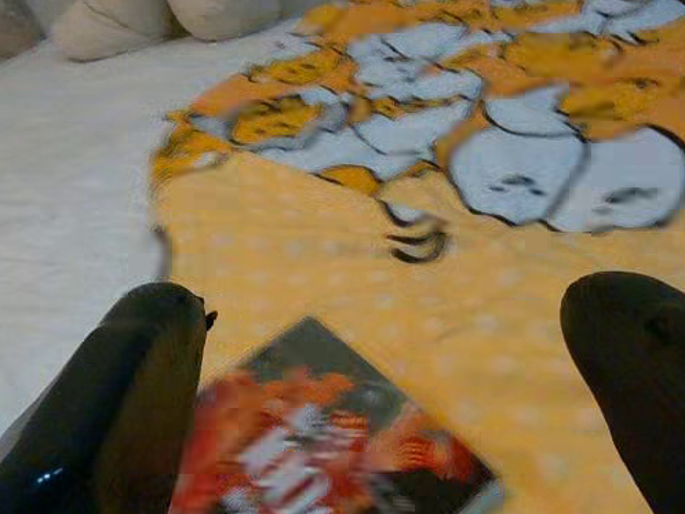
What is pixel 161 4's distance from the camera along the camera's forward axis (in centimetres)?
109.0

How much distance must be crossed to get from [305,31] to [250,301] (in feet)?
2.355

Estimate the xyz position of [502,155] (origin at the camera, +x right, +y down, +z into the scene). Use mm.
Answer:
(136, -86, 471)

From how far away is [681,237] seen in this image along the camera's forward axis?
0.340 meters

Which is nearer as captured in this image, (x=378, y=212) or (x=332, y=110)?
(x=378, y=212)

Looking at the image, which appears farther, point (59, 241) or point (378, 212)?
point (59, 241)

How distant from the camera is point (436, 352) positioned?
0.281 meters

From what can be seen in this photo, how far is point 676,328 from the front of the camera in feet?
0.242

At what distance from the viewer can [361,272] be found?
1.143 ft

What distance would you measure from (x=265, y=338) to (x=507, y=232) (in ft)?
0.591

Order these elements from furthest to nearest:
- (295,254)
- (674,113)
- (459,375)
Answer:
(674,113) > (295,254) > (459,375)

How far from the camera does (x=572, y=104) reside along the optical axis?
52.4 cm

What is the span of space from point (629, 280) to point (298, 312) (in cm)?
24.9

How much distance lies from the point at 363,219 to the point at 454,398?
167 millimetres

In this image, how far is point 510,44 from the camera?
69.8 centimetres

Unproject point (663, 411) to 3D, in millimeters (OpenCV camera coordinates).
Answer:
(44, 21, 74)

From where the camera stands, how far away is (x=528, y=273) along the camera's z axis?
12.64 inches

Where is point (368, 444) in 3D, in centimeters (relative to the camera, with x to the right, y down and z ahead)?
(1.1, 8.1, 23.9)

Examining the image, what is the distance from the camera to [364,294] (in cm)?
33.1

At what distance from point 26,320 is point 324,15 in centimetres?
74.9

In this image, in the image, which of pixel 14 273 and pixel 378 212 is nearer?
pixel 378 212

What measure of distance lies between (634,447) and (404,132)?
0.488 m

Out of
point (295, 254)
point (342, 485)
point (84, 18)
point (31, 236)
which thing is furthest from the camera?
point (84, 18)
